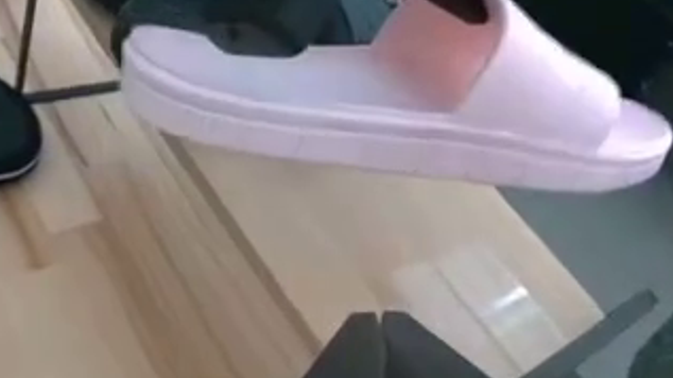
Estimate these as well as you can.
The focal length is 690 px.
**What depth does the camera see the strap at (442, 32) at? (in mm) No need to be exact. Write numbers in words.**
Three hundred thirteen millimetres

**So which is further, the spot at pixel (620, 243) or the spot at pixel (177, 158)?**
The spot at pixel (620, 243)

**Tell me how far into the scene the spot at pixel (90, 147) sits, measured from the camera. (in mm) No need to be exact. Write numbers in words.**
Five hundred forty-five millimetres

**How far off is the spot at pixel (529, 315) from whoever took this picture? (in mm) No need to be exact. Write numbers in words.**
Six hundred thirty-two millimetres

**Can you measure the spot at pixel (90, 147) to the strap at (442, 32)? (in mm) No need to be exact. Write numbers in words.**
Three hundred thirty-eight millimetres

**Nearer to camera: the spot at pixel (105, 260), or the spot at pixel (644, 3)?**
The spot at pixel (105, 260)

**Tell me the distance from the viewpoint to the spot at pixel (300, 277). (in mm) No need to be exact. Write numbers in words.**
Five hundred fifty millimetres

